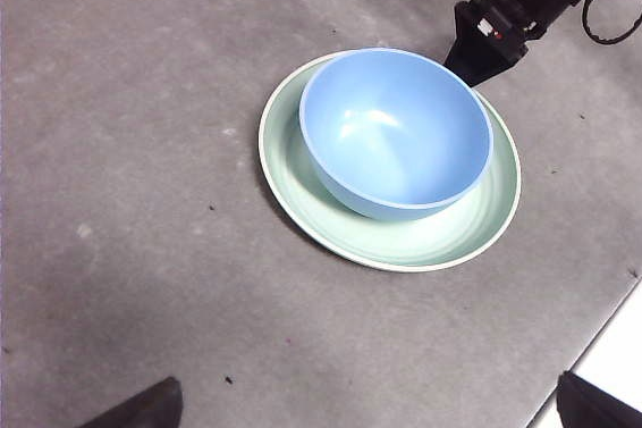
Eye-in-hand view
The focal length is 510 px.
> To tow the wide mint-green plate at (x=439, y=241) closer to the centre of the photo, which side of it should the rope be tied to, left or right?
left
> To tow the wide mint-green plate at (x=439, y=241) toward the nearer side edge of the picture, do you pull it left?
no
